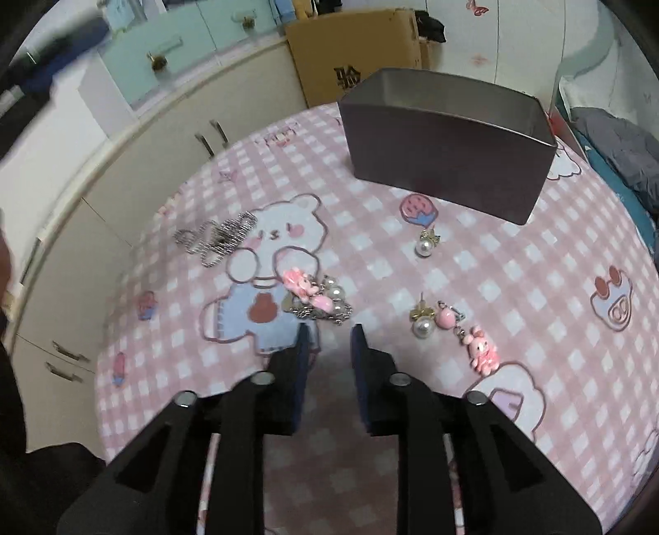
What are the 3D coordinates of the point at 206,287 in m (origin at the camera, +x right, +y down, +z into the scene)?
(-0.090, 0.014, 0.172)

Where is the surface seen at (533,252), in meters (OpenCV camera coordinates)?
(0.136, -0.010, 0.128)

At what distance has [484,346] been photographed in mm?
106

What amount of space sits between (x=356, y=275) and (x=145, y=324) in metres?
0.174

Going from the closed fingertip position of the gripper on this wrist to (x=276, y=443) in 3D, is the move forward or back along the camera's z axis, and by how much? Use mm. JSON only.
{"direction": "back", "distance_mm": 21}

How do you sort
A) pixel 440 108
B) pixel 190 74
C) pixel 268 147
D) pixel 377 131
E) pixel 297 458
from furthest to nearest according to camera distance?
1. pixel 190 74
2. pixel 268 147
3. pixel 440 108
4. pixel 377 131
5. pixel 297 458

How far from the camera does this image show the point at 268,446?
10.8 centimetres

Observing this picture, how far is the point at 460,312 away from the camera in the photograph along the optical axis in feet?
0.398

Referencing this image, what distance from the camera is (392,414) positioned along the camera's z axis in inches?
2.41

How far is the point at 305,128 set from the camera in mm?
262

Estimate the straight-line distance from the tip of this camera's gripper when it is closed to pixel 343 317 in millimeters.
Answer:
15

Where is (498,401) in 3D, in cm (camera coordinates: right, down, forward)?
(8.5, 6.7, 9.4)

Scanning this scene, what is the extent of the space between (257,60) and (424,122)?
86.8 cm

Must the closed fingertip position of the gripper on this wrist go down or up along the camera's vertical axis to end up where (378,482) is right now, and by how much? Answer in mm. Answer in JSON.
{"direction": "down", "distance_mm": 66}

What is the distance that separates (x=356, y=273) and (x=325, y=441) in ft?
0.316

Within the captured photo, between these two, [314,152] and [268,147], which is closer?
[314,152]

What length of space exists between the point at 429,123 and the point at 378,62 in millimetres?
824

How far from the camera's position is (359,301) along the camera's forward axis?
14.2 centimetres

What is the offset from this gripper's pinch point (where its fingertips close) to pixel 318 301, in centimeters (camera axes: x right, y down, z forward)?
(-0.7, -1.8, 1.4)

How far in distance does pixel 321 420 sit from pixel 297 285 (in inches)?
3.12

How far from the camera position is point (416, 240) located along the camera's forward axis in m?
0.153

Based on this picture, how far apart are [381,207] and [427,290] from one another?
70 mm

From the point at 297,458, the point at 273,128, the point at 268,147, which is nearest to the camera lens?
the point at 297,458

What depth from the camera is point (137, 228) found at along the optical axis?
1.698 feet

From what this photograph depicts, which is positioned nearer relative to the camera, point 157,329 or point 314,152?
point 157,329

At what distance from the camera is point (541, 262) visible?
12.3cm

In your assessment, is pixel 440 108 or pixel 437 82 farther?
pixel 440 108
